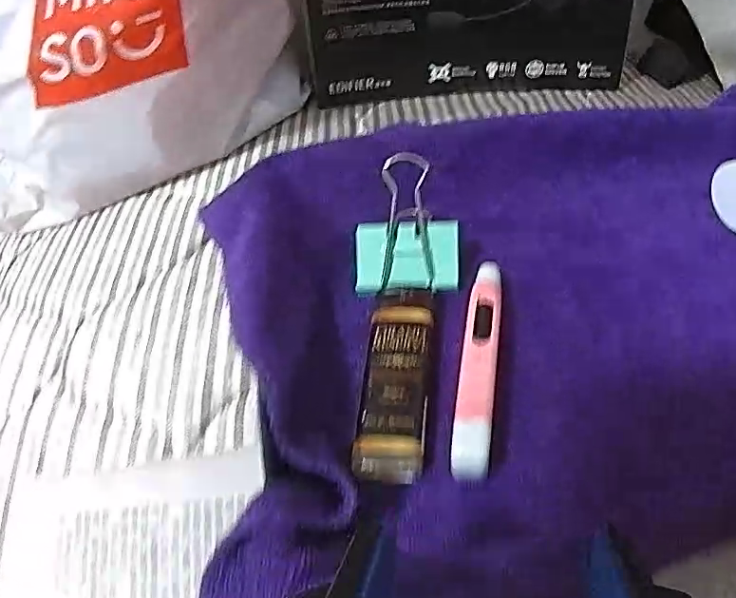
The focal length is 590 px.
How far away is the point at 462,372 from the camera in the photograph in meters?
0.190

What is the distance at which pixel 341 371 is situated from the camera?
212mm

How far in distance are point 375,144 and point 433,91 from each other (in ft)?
0.422

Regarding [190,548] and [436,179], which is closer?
[190,548]

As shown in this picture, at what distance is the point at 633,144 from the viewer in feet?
0.901

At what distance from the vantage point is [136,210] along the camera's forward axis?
1.080 ft

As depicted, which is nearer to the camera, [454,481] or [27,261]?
[454,481]

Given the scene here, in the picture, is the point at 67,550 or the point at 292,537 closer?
the point at 292,537

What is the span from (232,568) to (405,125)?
209 millimetres

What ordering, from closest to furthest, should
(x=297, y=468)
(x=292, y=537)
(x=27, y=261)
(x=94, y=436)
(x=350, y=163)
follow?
(x=292, y=537), (x=297, y=468), (x=94, y=436), (x=350, y=163), (x=27, y=261)

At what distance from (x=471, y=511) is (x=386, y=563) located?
0.073 metres

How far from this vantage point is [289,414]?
17.2 centimetres

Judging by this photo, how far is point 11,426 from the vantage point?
0.758 feet

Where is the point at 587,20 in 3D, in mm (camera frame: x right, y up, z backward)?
(132, 189, -334)

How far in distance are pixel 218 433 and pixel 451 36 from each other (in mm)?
275

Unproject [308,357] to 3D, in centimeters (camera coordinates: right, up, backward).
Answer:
(-2.1, -2.0, -19.9)

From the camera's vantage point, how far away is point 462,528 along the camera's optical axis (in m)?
0.165

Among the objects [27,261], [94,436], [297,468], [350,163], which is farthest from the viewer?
[27,261]

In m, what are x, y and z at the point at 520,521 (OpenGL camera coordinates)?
(0.045, -0.067, -0.163)

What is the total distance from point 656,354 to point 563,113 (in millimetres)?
137

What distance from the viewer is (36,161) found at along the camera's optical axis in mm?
292

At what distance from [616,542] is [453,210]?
19.9 centimetres

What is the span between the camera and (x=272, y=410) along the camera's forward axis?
0.556 ft
